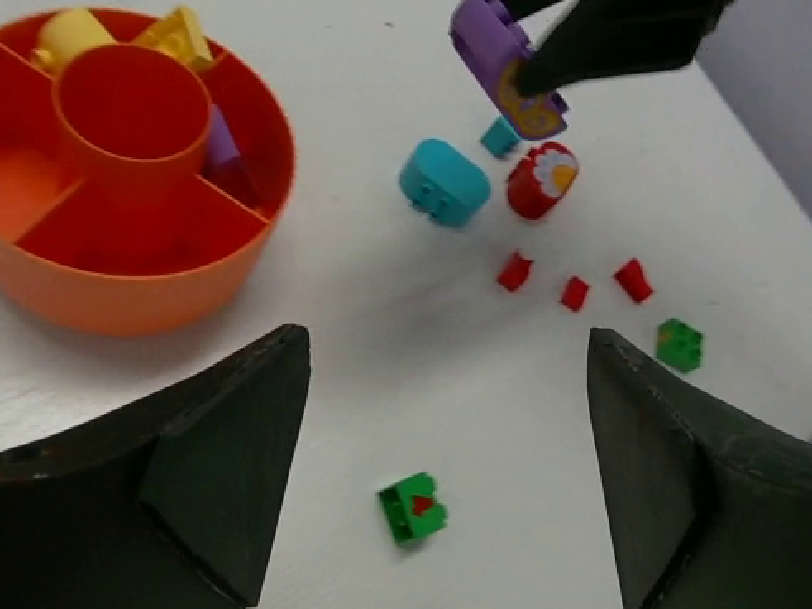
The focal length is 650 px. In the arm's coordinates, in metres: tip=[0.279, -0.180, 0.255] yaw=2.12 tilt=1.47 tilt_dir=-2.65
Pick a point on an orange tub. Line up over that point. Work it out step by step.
Orange tub: at (93, 217)
Where the gripper would land: (236, 522)
Gap right in the image ≈ -0.101 m
Gap up in the image ≈ 0.112 m
Image right, in the arm's axes = (cos(yaw), sin(yaw)) = (cos(2.12), sin(2.12)) = (-0.522, 0.853)
Image up, in the arm's axes = (-sin(yaw), cos(yaw)) = (-0.853, -0.522)
Move = gap right × image right + gap up × image up = -0.101 × (-0.522, 0.853) + 0.112 × (-0.853, -0.522) = (-0.043, -0.145) m
Target = tip + move = (0.279, -0.180) + (-0.043, -0.145) = (0.236, -0.325) m
Length of the move = √((-0.043)² + (-0.145)²) = 0.151 m
Lined up to begin with (within 0.02 m)? 0.151 ≥ 0.02, so no
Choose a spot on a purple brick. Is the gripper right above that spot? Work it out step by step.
Purple brick: at (490, 43)
Where the gripper would land: (236, 522)
Gap right in the image ≈ 0.019 m
Gap up in the image ≈ 0.127 m
Image right, in the arm's axes = (cos(yaw), sin(yaw)) = (cos(2.12), sin(2.12)) = (-0.522, 0.853)
Image up, in the arm's axes = (-sin(yaw), cos(yaw)) = (-0.853, -0.522)
Move = gap right × image right + gap up × image up = 0.019 × (-0.522, 0.853) + 0.127 × (-0.853, -0.522) = (-0.118, -0.050) m
Target = tip + move = (0.279, -0.180) + (-0.118, -0.050) = (0.161, -0.230) m
Length of the move = √((-0.118)² + (-0.050)²) = 0.128 m
Lined up (within 0.02 m)? 0.128 ≥ 0.02, so no
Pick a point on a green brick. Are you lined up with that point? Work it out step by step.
Green brick: at (677, 350)
Where the gripper would land: (236, 522)
Gap right in the image ≈ 0.303 m
Gap up in the image ≈ 0.154 m
Image right, in the arm's axes = (cos(yaw), sin(yaw)) = (cos(2.12), sin(2.12)) = (-0.522, 0.853)
Image up, in the arm's axes = (-sin(yaw), cos(yaw)) = (-0.853, -0.522)
Move = gap right × image right + gap up × image up = 0.303 × (-0.522, 0.853) + 0.154 × (-0.853, -0.522) = (-0.290, 0.178) m
Target = tip + move = (0.279, -0.180) + (-0.290, 0.178) = (-0.011, -0.002) m
Length of the move = √((-0.290)² + 0.178²) = 0.340 m
Lined up (within 0.02 m)? 0.340 ≥ 0.02, so no
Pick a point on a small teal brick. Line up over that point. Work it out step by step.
Small teal brick: at (493, 139)
Where the gripper would land: (236, 522)
Gap right in the image ≈ 0.139 m
Gap up in the image ≈ 0.304 m
Image right, in the arm's axes = (cos(yaw), sin(yaw)) = (cos(2.12), sin(2.12)) = (-0.522, 0.853)
Image up, in the arm's axes = (-sin(yaw), cos(yaw)) = (-0.853, -0.522)
Move = gap right × image right + gap up × image up = 0.139 × (-0.522, 0.853) + 0.304 × (-0.853, -0.522) = (-0.332, -0.040) m
Target = tip + move = (0.279, -0.180) + (-0.332, -0.040) = (-0.053, -0.220) m
Length of the move = √((-0.332)² + (-0.040)²) = 0.334 m
Lined up to begin with (within 0.02 m)? 0.334 ≥ 0.02, so no
